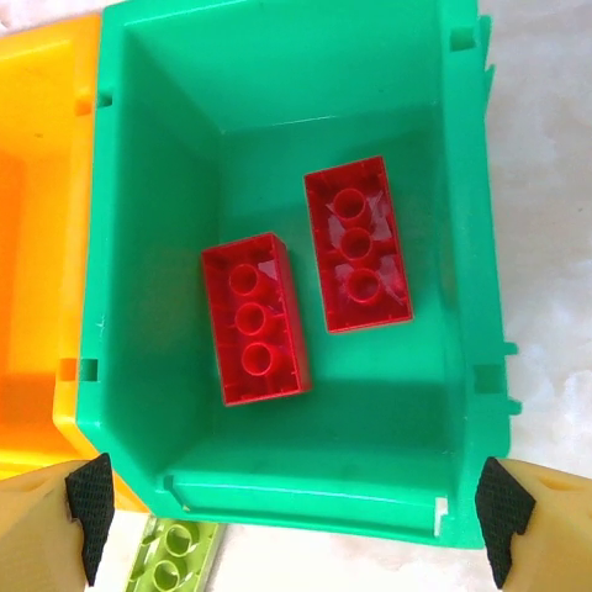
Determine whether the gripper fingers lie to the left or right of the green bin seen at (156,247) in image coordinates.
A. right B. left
A

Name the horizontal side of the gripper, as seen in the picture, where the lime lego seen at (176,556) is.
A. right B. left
B

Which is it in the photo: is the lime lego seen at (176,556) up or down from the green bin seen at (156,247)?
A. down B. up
A

